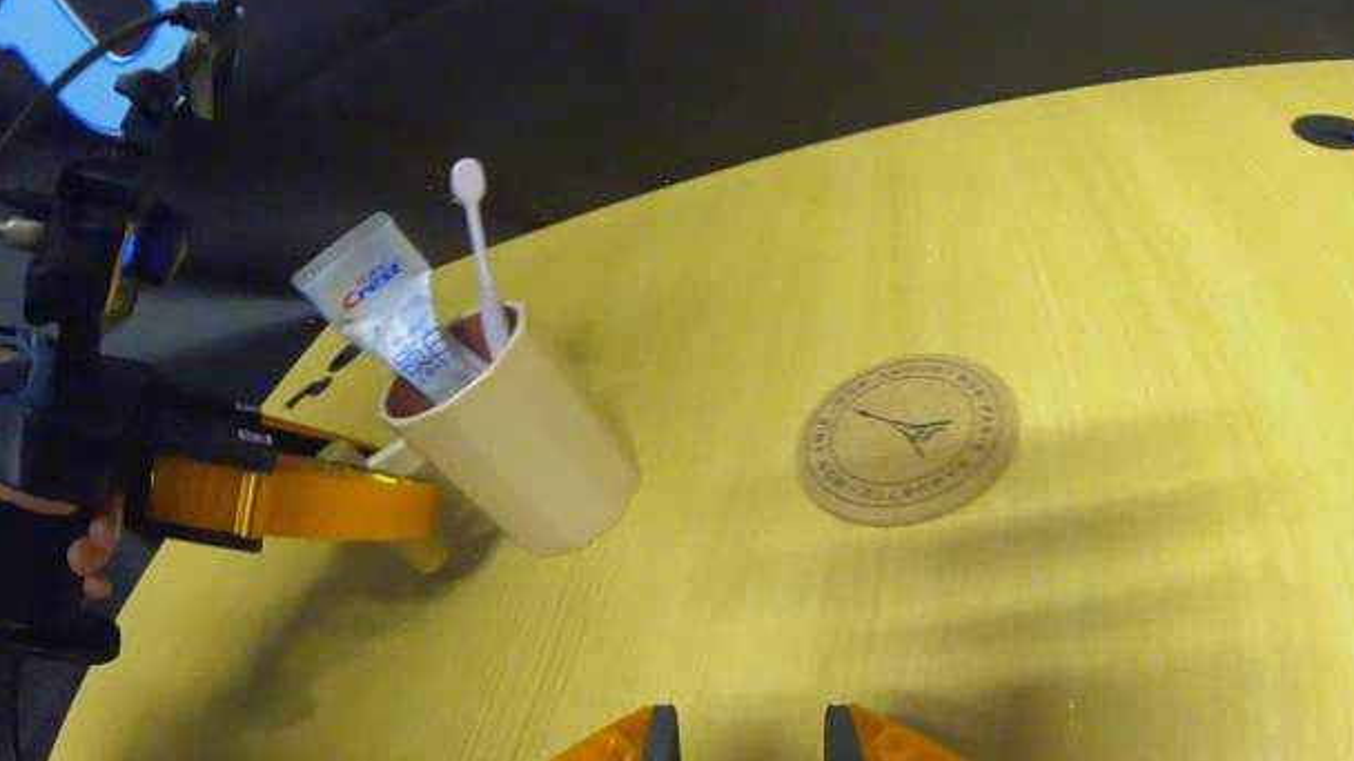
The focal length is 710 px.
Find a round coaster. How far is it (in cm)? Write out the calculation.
Pixel: (914, 423)
Edges: (799, 471), (1013, 409)
Size in the image = √((1013 - 799)² + (471 - 409)²) = 223 px
Actual size ≈ 9.3 cm
Depth = focal length · actual size / size in the image = 710 · 9.3 / 223 = 29.6 cm
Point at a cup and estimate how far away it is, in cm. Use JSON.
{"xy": [517, 439], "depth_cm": 26.8}
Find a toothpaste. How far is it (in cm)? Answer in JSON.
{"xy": [368, 283], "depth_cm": 26.9}
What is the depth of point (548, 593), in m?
0.302
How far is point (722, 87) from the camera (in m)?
0.487
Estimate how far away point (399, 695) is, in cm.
28.9
